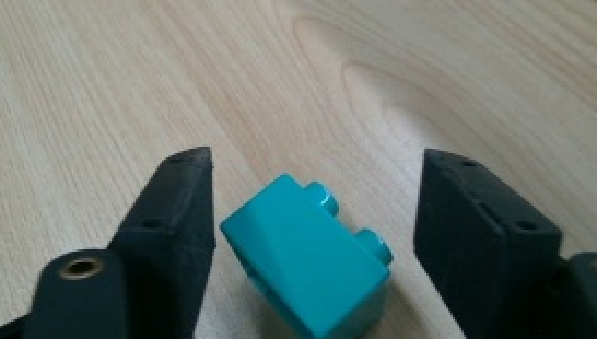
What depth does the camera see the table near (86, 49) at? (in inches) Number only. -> 7
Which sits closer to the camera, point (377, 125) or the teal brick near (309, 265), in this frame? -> teal brick near (309, 265)
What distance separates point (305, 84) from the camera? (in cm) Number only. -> 16
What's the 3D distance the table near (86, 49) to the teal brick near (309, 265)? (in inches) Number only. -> 5
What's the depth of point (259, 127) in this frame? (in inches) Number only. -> 6
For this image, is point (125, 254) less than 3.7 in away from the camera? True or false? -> True.
